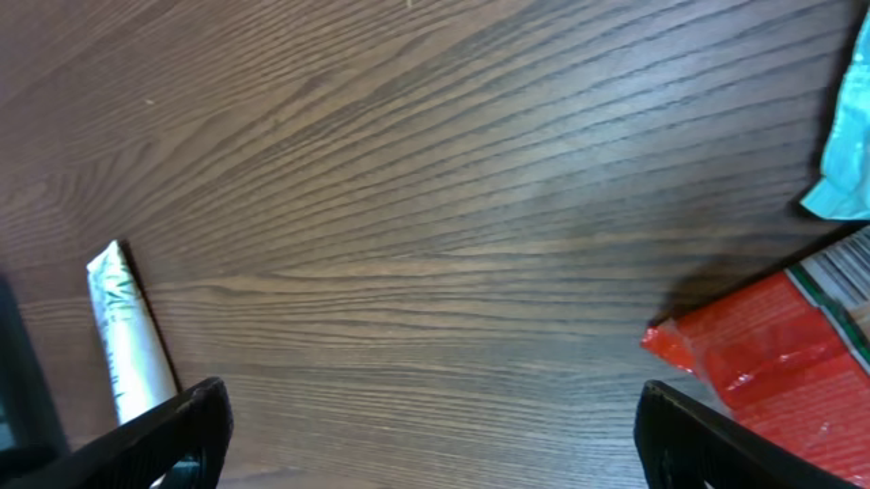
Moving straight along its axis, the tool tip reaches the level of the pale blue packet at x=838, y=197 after 8.6 cm.
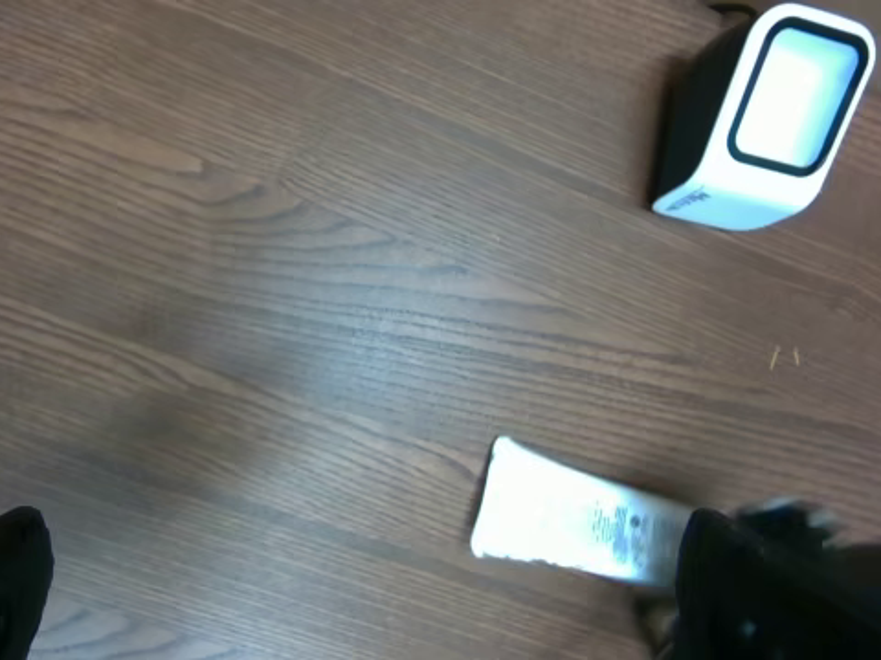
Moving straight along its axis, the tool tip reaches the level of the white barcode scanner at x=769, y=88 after 31.8 cm.
